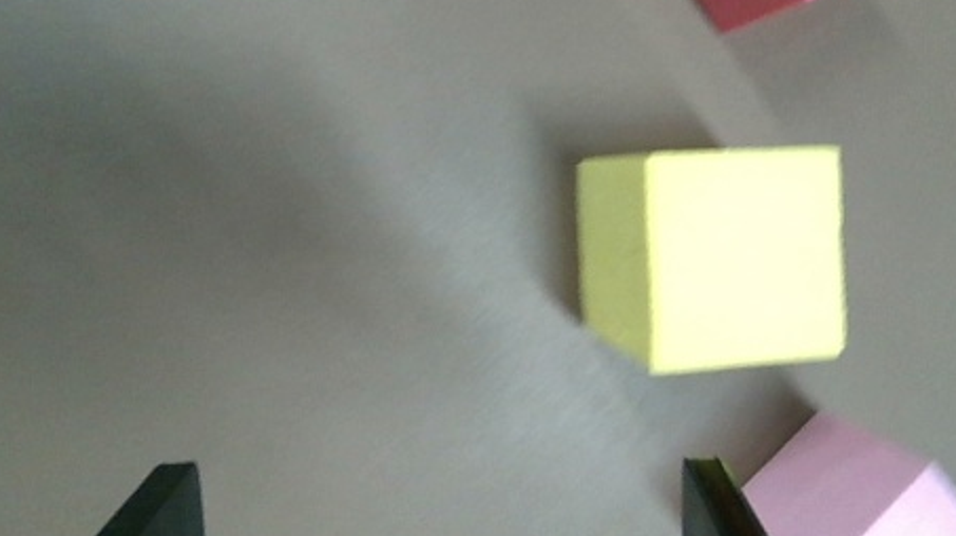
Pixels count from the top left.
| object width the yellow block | 8cm. |
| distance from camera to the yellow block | 22cm. |
